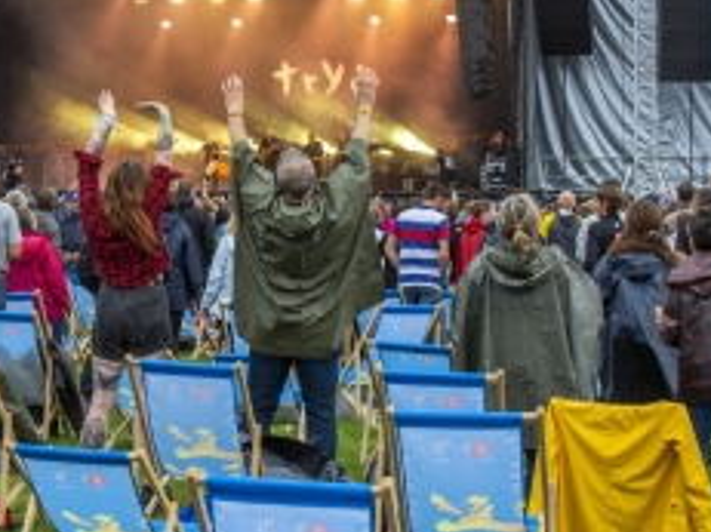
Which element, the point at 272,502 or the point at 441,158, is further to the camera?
the point at 441,158

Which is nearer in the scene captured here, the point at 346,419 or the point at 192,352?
the point at 346,419

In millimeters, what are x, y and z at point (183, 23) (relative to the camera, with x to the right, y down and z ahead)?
(-2894, -4082, 28063)

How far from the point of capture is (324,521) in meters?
3.77

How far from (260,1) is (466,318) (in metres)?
22.5

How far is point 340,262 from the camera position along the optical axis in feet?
19.5

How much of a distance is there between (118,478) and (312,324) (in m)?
1.37

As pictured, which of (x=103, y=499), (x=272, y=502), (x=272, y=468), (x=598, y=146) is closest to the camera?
(x=272, y=502)

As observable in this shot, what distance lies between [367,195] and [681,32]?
45.9 ft

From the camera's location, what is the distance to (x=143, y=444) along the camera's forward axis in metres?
5.85

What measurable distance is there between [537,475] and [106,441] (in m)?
2.42

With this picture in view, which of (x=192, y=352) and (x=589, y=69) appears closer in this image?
(x=192, y=352)

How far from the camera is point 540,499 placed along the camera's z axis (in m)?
5.66

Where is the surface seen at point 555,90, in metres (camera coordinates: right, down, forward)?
(2.81, -2.47, 23.80)

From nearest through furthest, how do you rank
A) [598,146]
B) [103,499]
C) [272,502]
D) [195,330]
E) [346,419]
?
[272,502], [103,499], [346,419], [195,330], [598,146]

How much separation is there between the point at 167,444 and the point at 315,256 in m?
0.84

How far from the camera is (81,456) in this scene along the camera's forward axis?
15.3ft

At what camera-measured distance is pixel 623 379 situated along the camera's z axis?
672 centimetres

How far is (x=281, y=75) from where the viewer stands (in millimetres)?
28296

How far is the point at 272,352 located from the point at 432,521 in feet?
3.86

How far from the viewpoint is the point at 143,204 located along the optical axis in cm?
686

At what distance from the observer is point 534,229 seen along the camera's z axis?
626 centimetres

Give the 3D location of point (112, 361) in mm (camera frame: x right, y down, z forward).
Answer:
(-1020, 400, 7080)
